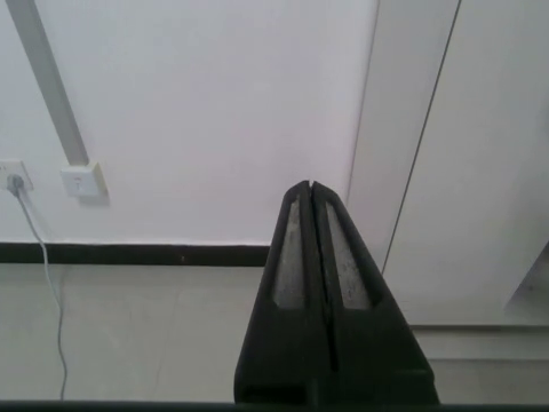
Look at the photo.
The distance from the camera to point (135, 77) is 575 mm.
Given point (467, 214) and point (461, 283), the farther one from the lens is point (461, 283).
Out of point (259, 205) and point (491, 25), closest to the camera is point (491, 25).
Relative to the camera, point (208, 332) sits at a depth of 698 mm.
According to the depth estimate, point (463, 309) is 596 mm from the camera.
